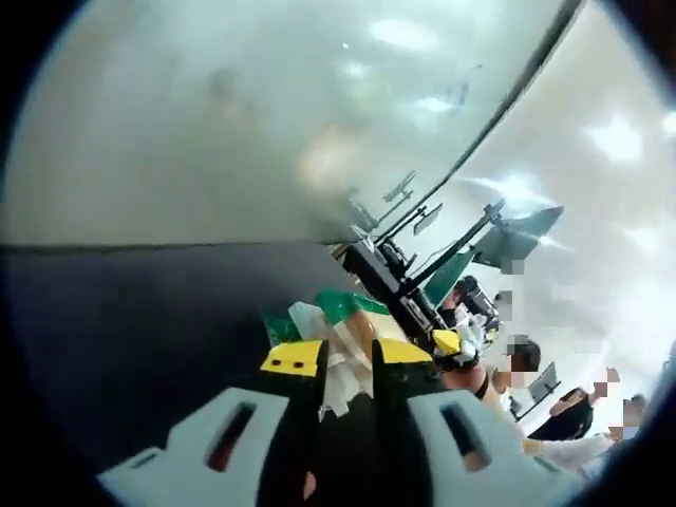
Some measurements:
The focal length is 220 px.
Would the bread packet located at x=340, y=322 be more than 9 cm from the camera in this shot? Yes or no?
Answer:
yes
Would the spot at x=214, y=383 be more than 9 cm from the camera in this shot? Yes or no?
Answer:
yes
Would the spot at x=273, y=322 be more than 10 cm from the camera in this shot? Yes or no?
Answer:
yes
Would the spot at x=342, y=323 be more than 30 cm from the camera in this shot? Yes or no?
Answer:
no
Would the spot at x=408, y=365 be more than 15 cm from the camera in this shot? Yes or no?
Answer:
no
